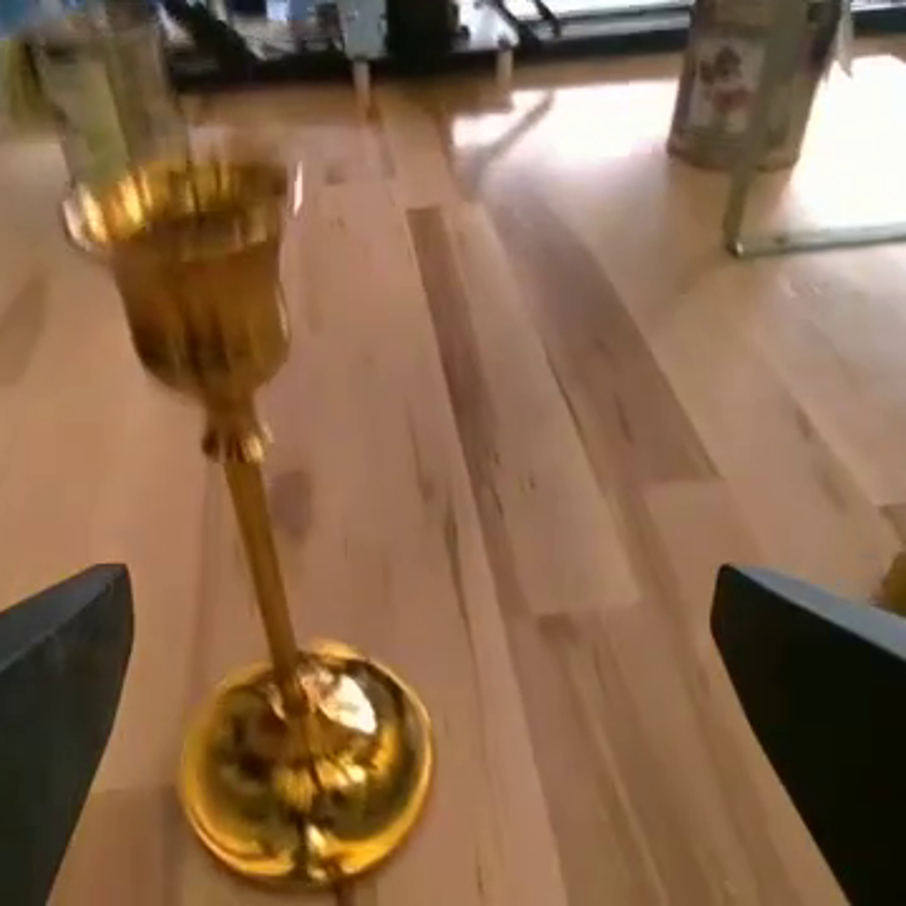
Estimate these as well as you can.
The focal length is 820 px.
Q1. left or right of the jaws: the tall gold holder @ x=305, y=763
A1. left

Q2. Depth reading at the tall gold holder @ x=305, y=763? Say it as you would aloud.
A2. twenty centimetres

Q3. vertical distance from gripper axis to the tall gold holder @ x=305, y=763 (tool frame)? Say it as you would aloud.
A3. nine centimetres down

